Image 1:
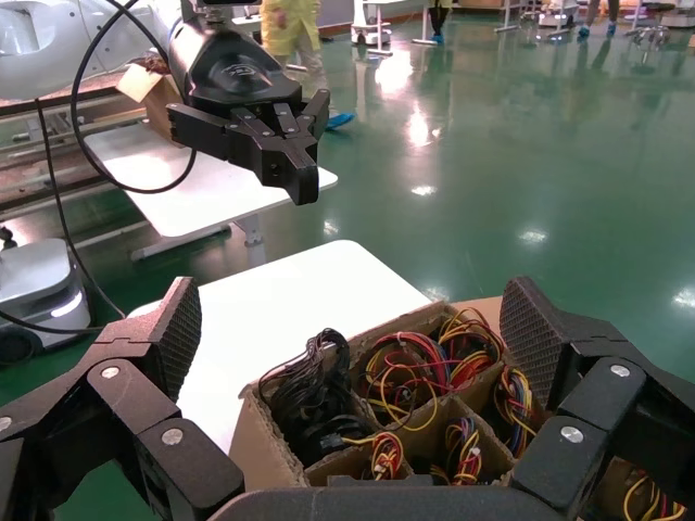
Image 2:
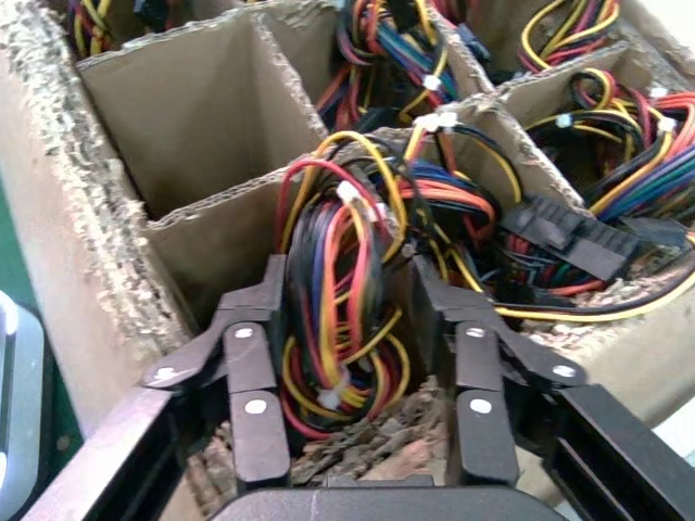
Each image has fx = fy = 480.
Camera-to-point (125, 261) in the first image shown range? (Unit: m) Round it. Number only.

2.2

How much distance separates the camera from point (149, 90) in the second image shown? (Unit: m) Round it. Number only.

0.2

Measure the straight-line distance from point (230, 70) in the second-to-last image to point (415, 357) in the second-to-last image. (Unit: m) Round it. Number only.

0.3

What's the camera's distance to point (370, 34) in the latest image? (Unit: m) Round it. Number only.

0.2

